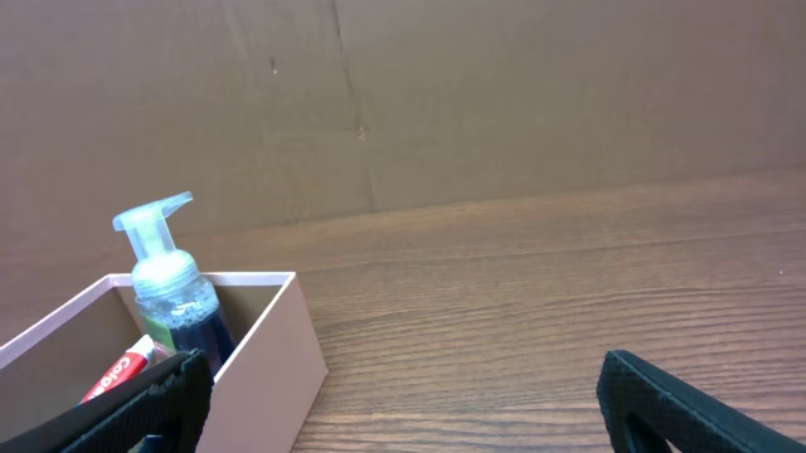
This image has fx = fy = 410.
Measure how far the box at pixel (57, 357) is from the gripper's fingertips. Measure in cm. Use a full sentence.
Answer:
The separation between the fingertips and the box at pixel (57, 357) measures 34.5 centimeters.
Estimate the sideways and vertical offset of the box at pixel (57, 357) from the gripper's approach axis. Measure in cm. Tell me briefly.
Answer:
You'd move 26.3 centimeters left and 15.0 centimeters down.
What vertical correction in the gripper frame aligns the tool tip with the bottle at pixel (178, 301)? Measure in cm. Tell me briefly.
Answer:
Move 9.4 centimeters down.
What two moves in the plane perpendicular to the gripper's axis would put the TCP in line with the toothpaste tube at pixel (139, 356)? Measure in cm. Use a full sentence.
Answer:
It's 21.6 centimeters left and 16.7 centimeters down in the gripper's frame.
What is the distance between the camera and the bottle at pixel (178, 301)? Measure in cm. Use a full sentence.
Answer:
Measured from the camera, the bottle at pixel (178, 301) is 28.1 centimeters away.
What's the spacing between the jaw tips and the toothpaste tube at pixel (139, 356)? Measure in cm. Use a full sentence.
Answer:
Right now, the toothpaste tube at pixel (139, 356) is 33.0 centimeters from the gripper tips.
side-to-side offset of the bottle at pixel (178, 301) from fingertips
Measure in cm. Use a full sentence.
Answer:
Seen from the wrist camera, the bottle at pixel (178, 301) is offset from the fingertips by 15.4 centimeters left.
